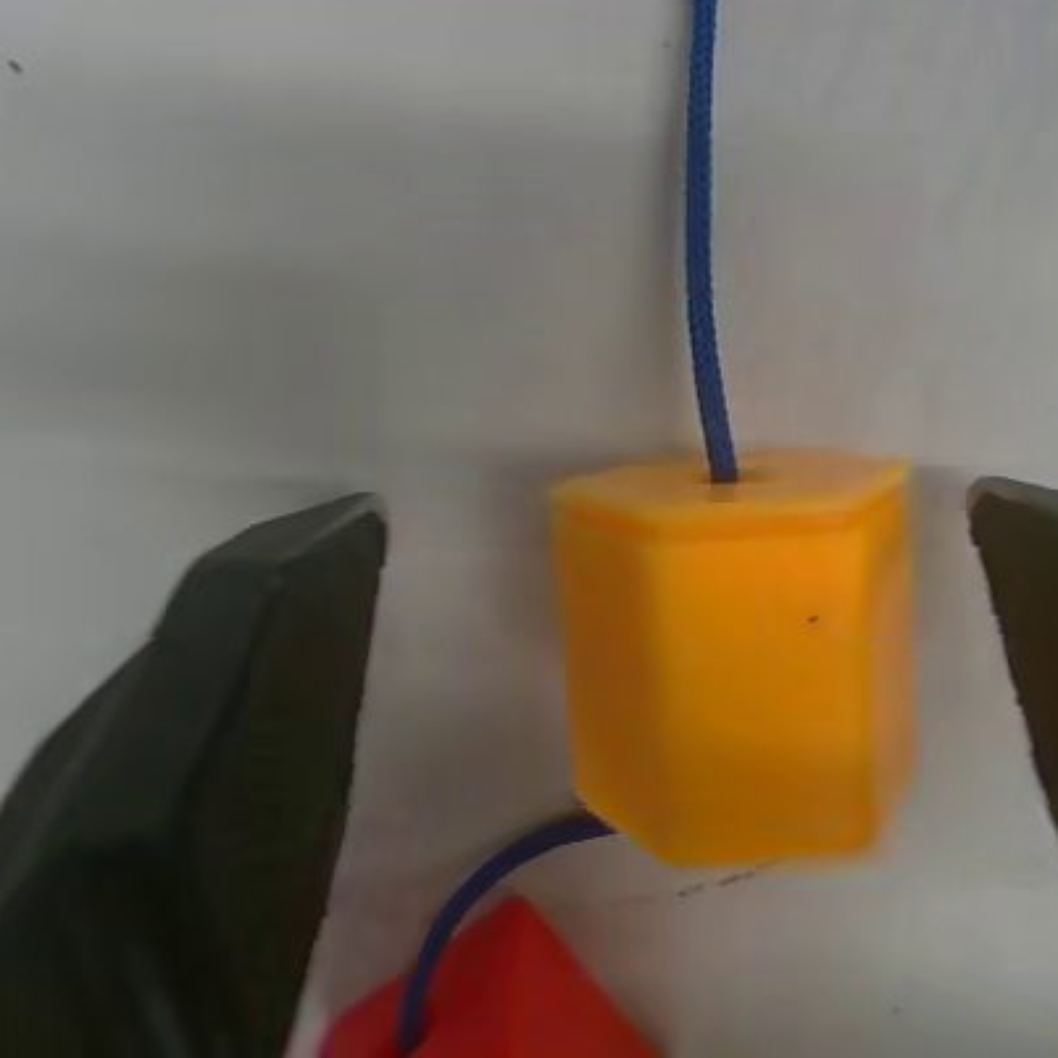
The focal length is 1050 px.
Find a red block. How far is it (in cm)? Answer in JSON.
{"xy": [514, 993], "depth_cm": 10.0}
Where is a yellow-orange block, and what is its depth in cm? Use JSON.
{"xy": [735, 617], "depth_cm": 8.2}
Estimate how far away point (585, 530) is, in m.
0.089
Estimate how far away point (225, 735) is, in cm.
6.2
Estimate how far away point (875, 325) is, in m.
0.106
